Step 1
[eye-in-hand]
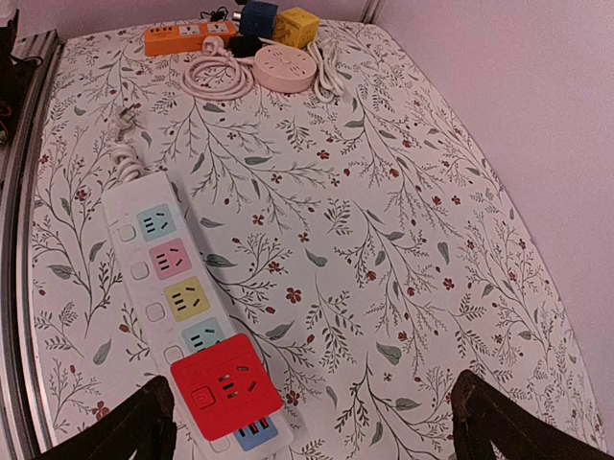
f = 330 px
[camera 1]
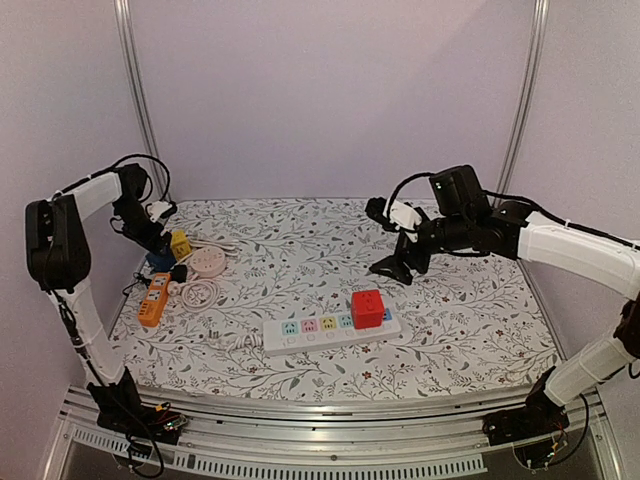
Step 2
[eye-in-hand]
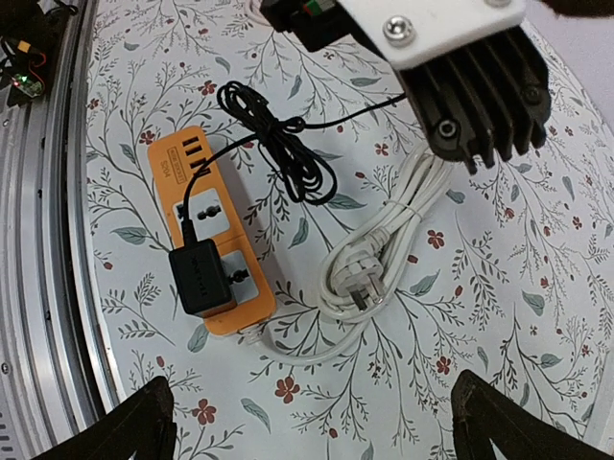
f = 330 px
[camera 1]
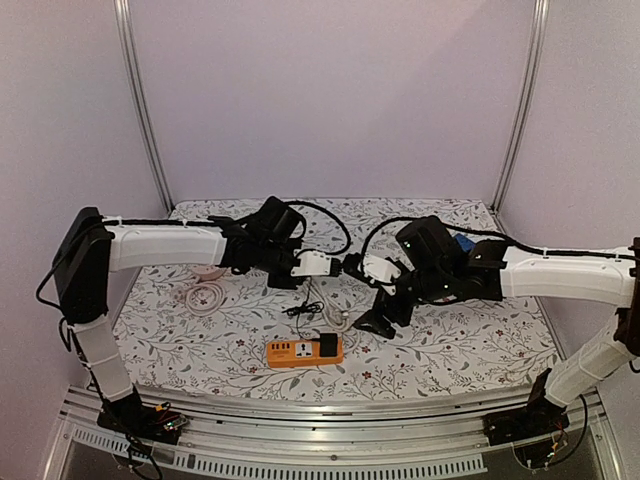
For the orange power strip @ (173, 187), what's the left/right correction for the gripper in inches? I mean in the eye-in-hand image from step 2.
4 in to the left, more or less.
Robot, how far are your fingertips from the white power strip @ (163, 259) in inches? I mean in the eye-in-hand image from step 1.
9 in from the fingertips.
